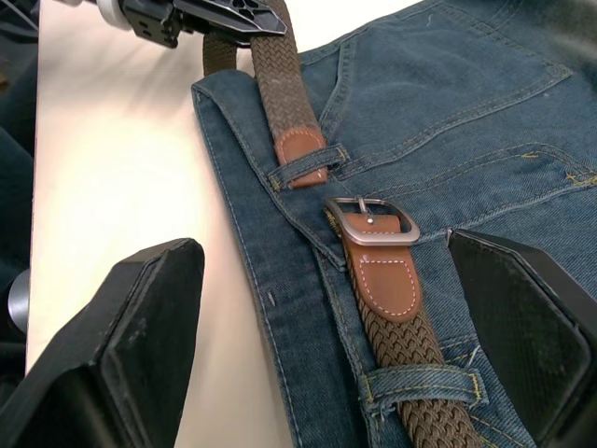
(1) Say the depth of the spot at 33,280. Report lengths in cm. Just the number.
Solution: 22.0
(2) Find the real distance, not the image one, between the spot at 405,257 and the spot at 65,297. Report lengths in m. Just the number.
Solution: 0.195
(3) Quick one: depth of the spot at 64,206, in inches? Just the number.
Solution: 9.8
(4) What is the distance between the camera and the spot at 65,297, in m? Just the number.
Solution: 0.216
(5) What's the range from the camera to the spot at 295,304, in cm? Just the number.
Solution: 17.8
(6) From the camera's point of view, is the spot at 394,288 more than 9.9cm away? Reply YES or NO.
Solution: YES
